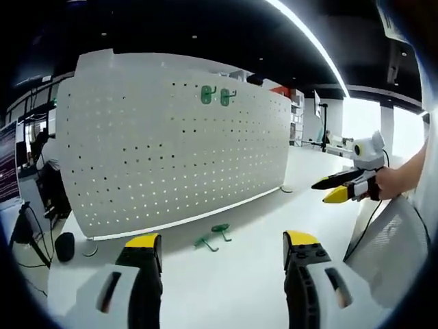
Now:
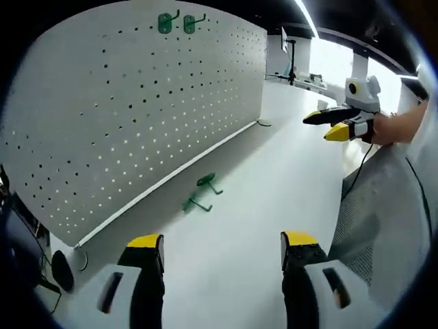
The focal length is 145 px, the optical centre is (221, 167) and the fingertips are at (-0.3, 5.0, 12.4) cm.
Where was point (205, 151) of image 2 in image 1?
[226, 207]
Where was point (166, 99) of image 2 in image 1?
[201, 157]
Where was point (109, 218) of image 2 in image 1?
[129, 232]
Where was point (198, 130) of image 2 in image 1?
[223, 188]
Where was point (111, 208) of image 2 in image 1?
[135, 225]
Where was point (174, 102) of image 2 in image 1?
[207, 161]
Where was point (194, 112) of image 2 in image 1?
[221, 172]
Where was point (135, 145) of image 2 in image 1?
[170, 186]
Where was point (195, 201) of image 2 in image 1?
[206, 241]
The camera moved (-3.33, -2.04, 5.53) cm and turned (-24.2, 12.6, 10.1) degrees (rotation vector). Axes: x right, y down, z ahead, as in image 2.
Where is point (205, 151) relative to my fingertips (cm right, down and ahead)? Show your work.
Match in image 1: (226, 207)
Lens distortion: too large to triangulate
Depth ~ 37.4 cm
Right of the camera ~ -4.0 cm
Down from the camera ~ -4.0 cm
From the fingertips = (right, down, depth) - fingertips = (-4.0, -4.0, 37.4) - (-0.3, 5.0, 12.4) = (-3.7, -9.0, 25.0) cm
Would closing now pinch that exact spot? no
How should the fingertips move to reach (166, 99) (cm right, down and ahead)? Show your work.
Match in image 1: (201, 157)
Lens distortion: too large to triangulate
Depth ~ 22.3 cm
Right of the camera ~ -9.6 cm
Down from the camera ~ -12.0 cm
From the fingertips = (right, down, depth) - fingertips = (-9.6, -12.0, 22.3) - (-0.3, 5.0, 12.4) = (-9.3, -17.0, 9.9) cm
Would closing now pinch that exact spot? no
